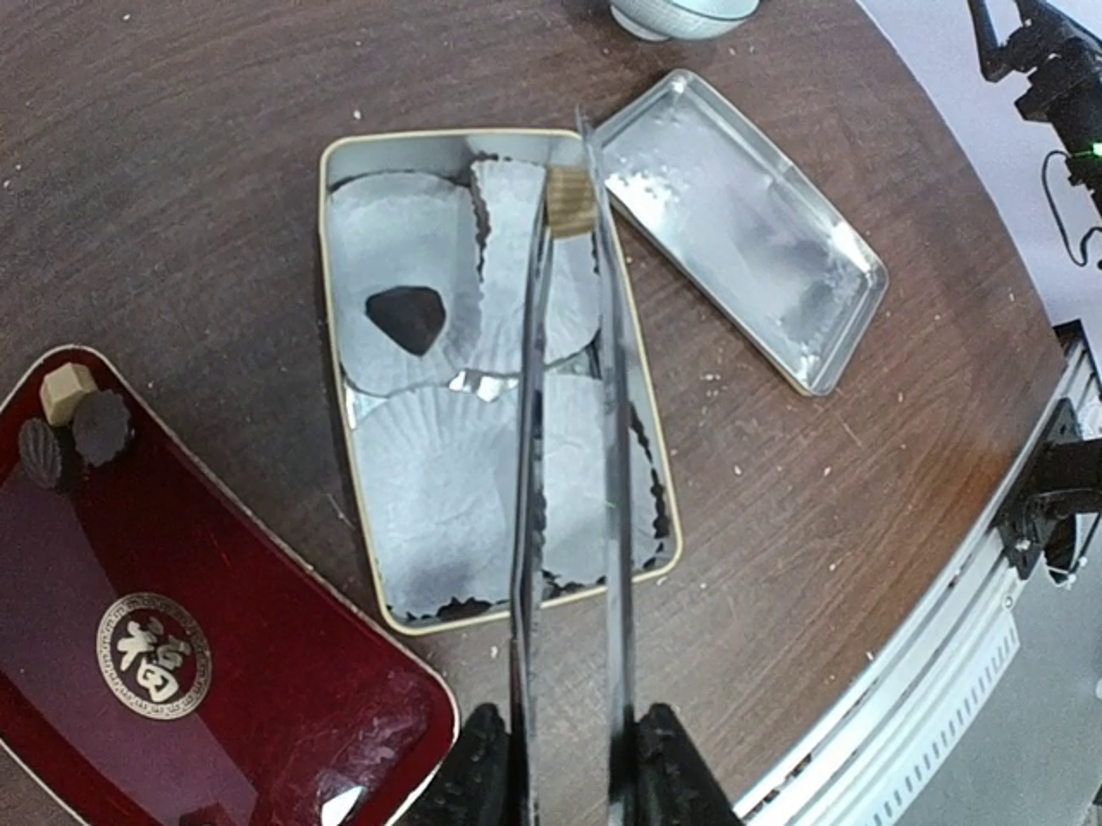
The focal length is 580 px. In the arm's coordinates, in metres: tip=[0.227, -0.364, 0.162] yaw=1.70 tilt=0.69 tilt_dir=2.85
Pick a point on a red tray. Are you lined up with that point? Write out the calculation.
Red tray: at (293, 689)
Going straight down, the gripper lands at: (465, 628)
Offset right in the picture ≈ -0.071 m
Offset up in the picture ≈ -0.032 m
Picture right, in the arm's axes = (cos(yaw), sin(yaw)) = (cos(1.70), sin(1.70)) = (-0.129, 0.992)
Picture up, in the arm's axes = (-sin(yaw), cos(yaw)) = (-0.992, -0.129)
Move = offset right × picture right + offset up × picture up = -0.071 × (-0.129, 0.992) + (-0.032) × (-0.992, -0.129) = (0.041, -0.066) m
Goal = tip + move = (0.227, -0.364) + (0.041, -0.066) = (0.268, -0.430) m
Distance to move = √(0.041² + (-0.066)²) = 0.078 m
Lined up (within 0.02 m)? 0.078 ≥ 0.02, so no
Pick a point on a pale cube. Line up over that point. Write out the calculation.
Pale cube: at (66, 393)
Going straight down, the gripper lands at: (465, 628)
Offset right in the picture ≈ -0.172 m
Offset up in the picture ≈ 0.081 m
Picture right, in the arm's axes = (cos(yaw), sin(yaw)) = (cos(1.70), sin(1.70)) = (-0.129, 0.992)
Picture up, in the arm's axes = (-sin(yaw), cos(yaw)) = (-0.992, -0.129)
Move = offset right × picture right + offset up × picture up = -0.172 × (-0.129, 0.992) + 0.081 × (-0.992, -0.129) = (-0.058, -0.181) m
Goal = tip + move = (0.227, -0.364) + (-0.058, -0.181) = (0.169, -0.545) m
Distance to move = √((-0.058)² + (-0.181)²) = 0.190 m
Lined up already (within 0.02 m)? 0.190 ≥ 0.02, so no
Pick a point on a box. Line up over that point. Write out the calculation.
Box: at (431, 465)
Going straight down, the gripper lands at: (465, 628)
Offset right in the picture ≈ -0.013 m
Offset up in the picture ≈ 0.064 m
Picture right, in the arm's axes = (cos(yaw), sin(yaw)) = (cos(1.70), sin(1.70)) = (-0.129, 0.992)
Picture up, in the arm's axes = (-sin(yaw), cos(yaw)) = (-0.992, -0.129)
Move = offset right × picture right + offset up × picture up = -0.013 × (-0.129, 0.992) + 0.064 × (-0.992, -0.129) = (-0.062, -0.021) m
Goal = tip + move = (0.227, -0.364) + (-0.062, -0.021) = (0.165, -0.385) m
Distance to move = √((-0.062)² + (-0.021)²) = 0.065 m
Lined up already (within 0.02 m)? 0.065 ≥ 0.02, so no
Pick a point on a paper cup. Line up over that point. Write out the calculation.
Paper cup: at (388, 241)
Going straight down, the gripper lands at: (465, 628)
Offset right in the picture ≈ -0.040 m
Offset up in the picture ≈ 0.163 m
Picture right, in the arm's axes = (cos(yaw), sin(yaw)) = (cos(1.70), sin(1.70)) = (-0.129, 0.992)
Picture up, in the arm's axes = (-sin(yaw), cos(yaw)) = (-0.992, -0.129)
Move = offset right × picture right + offset up × picture up = -0.040 × (-0.129, 0.992) + 0.163 × (-0.992, -0.129) = (-0.157, -0.061) m
Goal = tip + move = (0.227, -0.364) + (-0.157, -0.061) = (0.070, -0.425) m
Distance to move = √((-0.157)² + (-0.061)²) = 0.168 m
Lined up already (within 0.02 m)? 0.168 ≥ 0.02, so no
